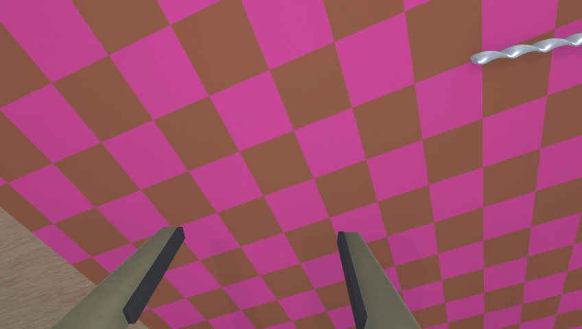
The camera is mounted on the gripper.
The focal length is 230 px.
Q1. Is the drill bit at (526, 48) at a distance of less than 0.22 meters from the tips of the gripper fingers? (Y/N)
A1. Y

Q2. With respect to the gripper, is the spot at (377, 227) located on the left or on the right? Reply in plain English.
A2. The spot at (377, 227) lies to the gripper's right.

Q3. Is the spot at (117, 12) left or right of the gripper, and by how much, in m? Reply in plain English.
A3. Relative to the jaws, the side-to-side position of the spot at (117, 12) is 0.043 meters to the left.

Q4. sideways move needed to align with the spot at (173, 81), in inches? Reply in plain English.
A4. The lateral move that lines the hand up with the spot at (173, 81) is 1.2 inches to the left.

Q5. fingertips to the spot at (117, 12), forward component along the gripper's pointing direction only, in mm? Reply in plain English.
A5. In the pointing direction, the distance still to close between the jaws and the spot at (117, 12) is 21 millimeters.

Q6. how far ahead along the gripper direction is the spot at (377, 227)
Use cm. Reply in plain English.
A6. The along-axis distance from the fingertips to the spot at (377, 227) works out to 2.7 centimeters.

